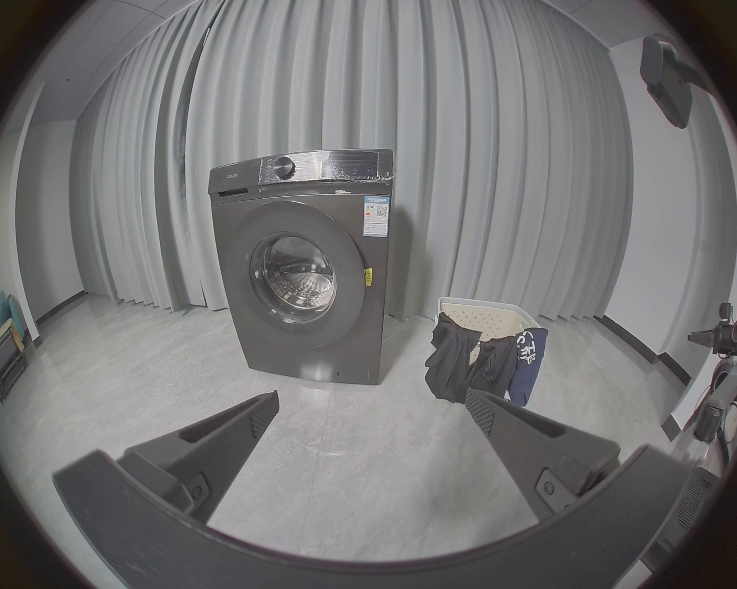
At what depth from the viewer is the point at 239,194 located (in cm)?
50.2

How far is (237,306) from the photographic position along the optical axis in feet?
2.048

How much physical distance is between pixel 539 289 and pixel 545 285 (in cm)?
5.2

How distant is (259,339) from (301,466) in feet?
1.562

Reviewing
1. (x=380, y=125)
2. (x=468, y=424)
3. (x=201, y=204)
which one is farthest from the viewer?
(x=201, y=204)

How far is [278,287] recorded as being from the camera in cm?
71.5

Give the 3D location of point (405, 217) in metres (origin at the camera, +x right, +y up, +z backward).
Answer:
(0.202, 0.414, -1.032)

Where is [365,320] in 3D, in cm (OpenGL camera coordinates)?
(-0.9, -8.4, -64.4)

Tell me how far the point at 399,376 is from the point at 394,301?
521 millimetres

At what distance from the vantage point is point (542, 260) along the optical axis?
3.614 feet

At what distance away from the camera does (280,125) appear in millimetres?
837

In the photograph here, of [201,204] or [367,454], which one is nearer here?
[367,454]

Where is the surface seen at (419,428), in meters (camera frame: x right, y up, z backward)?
(0.177, -0.466, -0.604)

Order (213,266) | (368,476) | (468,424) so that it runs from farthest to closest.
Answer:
(213,266), (468,424), (368,476)

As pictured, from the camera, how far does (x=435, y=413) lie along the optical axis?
0.659 m

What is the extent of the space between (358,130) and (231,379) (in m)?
1.375

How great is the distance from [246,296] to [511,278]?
147.8 centimetres

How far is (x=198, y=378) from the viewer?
70.8 cm

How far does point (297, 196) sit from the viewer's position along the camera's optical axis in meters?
0.502

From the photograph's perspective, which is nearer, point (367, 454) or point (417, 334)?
point (367, 454)

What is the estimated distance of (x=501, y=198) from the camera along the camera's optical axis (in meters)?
0.974

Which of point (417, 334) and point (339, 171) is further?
point (417, 334)

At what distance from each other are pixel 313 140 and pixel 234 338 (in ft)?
3.899
